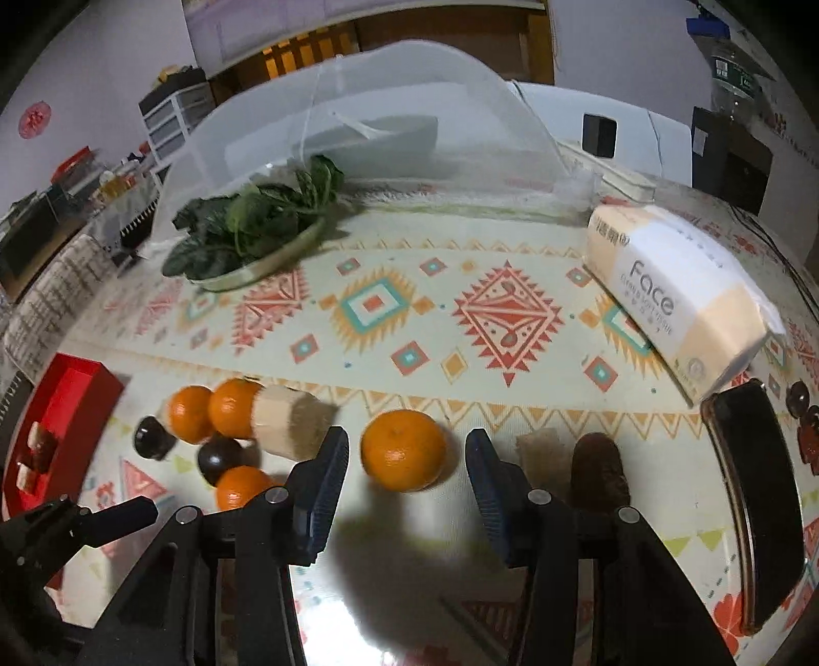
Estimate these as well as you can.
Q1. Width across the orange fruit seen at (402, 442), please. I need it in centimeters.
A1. 3.4 cm

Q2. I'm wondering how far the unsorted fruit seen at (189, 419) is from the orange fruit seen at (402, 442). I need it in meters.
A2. 0.121 m

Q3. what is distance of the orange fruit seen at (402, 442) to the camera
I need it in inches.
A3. 4.6 in

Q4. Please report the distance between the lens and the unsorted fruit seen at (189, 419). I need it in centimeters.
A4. 14.1 cm

